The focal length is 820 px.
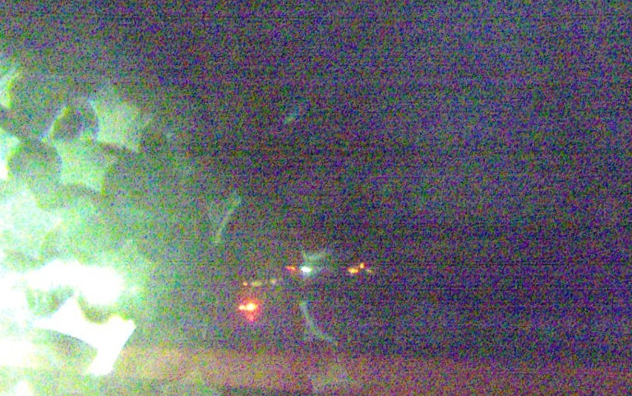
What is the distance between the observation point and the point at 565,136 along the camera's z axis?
63.2 feet

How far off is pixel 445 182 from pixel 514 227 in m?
7.57

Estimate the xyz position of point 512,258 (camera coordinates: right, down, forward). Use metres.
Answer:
(5.03, 1.50, 20.71)

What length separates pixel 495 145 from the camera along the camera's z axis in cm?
2168

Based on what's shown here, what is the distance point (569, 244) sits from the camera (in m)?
21.8

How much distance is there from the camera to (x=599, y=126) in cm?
1963

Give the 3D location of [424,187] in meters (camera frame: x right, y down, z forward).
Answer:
(1.98, -0.17, 15.00)

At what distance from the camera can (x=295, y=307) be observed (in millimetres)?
28017

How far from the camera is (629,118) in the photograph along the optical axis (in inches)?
803

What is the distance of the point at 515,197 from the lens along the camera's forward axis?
22.1 meters

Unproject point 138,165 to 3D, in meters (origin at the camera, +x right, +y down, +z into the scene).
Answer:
(-3.64, -0.63, 17.31)

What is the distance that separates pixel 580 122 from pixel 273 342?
53.3 meters

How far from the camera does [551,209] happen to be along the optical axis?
21.7 metres

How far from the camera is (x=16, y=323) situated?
189 feet

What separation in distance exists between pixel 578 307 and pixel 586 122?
464 centimetres
